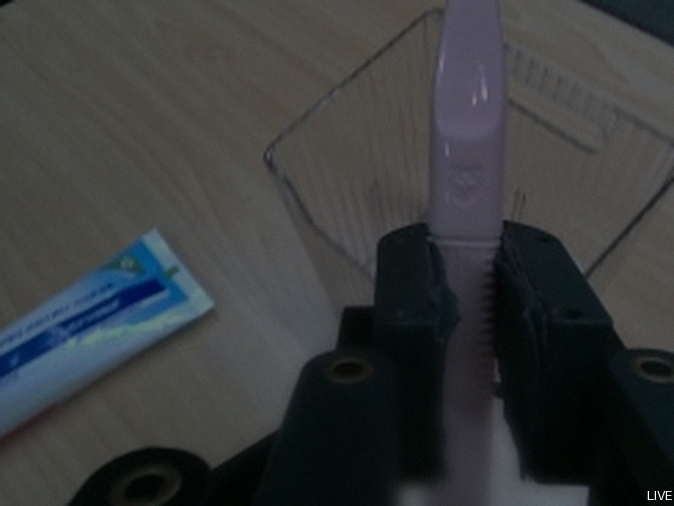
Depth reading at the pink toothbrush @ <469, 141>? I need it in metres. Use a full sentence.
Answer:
Along the camera's viewing axis, the pink toothbrush @ <469, 141> is 0.086 m out.
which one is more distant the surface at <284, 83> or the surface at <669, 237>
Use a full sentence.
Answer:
In this photo, of the surface at <284, 83> and the surface at <669, 237>, the more distant one is the surface at <284, 83>.
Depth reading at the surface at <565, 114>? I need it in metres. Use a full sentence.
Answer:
The surface at <565, 114> has a depth from the camera of 0.202 m.
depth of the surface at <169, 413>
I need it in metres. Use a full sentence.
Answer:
In camera coordinates, the surface at <169, 413> has a depth of 0.277 m.
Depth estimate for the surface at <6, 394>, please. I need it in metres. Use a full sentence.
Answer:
The distance from the camera to the surface at <6, 394> is 0.267 m.
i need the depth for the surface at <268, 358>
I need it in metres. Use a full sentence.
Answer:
From the lens, the surface at <268, 358> is about 0.283 m away.
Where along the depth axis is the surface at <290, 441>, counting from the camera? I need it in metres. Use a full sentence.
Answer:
Along the camera's viewing axis, the surface at <290, 441> is 0.060 m out.
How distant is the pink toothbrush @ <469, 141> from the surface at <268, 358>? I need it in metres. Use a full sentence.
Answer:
In the real scene, the surface at <268, 358> and the pink toothbrush @ <469, 141> are separated by 0.213 m, point to point.
